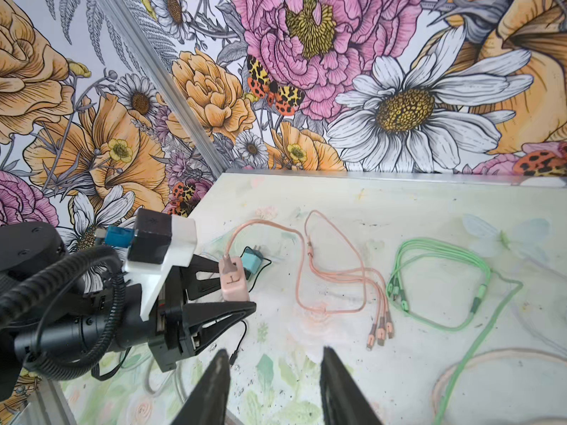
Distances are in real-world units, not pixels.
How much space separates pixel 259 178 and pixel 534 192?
609mm

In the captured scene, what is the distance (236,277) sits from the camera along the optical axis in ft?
0.818

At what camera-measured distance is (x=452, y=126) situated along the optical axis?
461 mm

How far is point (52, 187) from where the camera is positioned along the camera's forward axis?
54.5 centimetres

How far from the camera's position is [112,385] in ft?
1.544

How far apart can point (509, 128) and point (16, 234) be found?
0.657 meters

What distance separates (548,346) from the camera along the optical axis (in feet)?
0.951

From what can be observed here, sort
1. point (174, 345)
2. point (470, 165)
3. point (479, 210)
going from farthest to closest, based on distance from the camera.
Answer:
point (470, 165)
point (479, 210)
point (174, 345)

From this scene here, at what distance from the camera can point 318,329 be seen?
0.396m

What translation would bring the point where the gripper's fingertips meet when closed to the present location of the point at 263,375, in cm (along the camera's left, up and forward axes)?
(2.9, -19.8, 28.9)

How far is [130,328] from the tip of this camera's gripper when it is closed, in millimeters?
186

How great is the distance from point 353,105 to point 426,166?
0.671 ft

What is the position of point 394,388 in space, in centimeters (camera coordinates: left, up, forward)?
(-14.8, -22.1, 31.2)

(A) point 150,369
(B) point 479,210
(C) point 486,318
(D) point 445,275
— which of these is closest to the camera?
(C) point 486,318

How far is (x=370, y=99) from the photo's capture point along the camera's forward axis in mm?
495

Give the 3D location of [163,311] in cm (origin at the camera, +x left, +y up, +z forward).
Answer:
(11.1, -8.6, 21.1)

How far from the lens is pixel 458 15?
0.359 m

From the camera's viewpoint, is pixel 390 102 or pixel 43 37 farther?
pixel 43 37

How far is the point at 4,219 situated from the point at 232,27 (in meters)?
0.624

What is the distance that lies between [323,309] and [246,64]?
0.535m

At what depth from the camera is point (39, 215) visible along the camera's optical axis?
53.0 cm

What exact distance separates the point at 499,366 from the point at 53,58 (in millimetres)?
956

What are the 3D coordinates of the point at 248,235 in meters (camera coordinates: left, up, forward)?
(0.092, -0.059, 0.608)

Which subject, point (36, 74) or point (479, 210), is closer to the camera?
point (479, 210)

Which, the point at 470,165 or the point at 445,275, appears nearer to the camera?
the point at 445,275

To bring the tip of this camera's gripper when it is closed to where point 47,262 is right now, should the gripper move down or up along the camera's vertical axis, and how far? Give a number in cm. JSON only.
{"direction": "up", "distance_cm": 2.1}

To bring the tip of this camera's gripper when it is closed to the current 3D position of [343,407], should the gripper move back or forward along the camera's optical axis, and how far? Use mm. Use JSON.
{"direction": "back", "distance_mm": 30}
